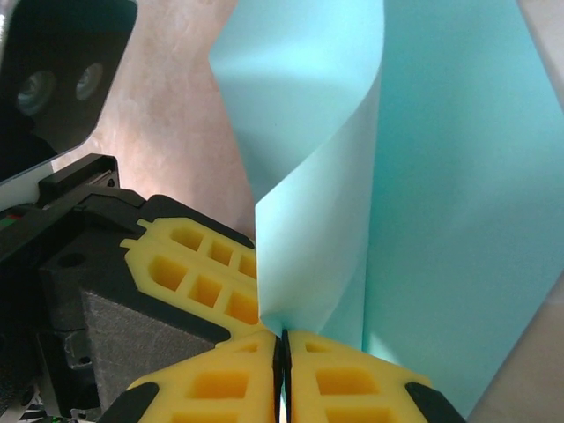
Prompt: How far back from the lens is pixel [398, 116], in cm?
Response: 9.3 cm.

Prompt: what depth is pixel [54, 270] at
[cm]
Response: 8.1 cm.

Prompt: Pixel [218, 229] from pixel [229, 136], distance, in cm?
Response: 5.1 cm.

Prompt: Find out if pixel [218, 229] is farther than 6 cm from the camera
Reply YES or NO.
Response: YES.

